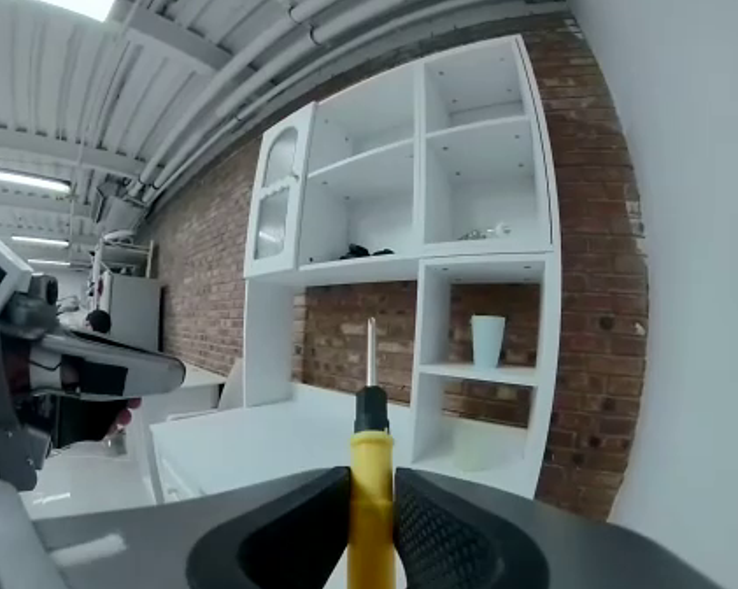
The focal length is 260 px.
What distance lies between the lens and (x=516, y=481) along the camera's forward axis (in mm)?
456

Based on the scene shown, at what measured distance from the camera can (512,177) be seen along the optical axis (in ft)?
2.44

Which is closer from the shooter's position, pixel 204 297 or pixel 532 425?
pixel 532 425

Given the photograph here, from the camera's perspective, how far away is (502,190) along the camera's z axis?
758 mm

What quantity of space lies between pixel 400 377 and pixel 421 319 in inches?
16.75

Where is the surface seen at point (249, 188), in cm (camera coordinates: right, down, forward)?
(-78.9, -72.7, 168.8)

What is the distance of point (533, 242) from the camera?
0.48 m

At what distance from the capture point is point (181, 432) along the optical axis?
0.65m

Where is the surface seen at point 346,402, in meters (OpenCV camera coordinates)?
(-0.090, 0.406, 0.942)

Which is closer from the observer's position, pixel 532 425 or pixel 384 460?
pixel 384 460

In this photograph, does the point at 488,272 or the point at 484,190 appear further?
the point at 484,190

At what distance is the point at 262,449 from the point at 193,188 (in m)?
2.66

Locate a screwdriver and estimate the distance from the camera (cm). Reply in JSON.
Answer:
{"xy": [369, 554], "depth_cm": 7.5}

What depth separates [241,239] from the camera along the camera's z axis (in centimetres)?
165.1

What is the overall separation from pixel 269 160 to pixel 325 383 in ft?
3.20

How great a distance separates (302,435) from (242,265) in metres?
1.22

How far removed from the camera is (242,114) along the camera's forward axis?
5.438 feet

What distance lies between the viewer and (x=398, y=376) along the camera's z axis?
94.3 centimetres
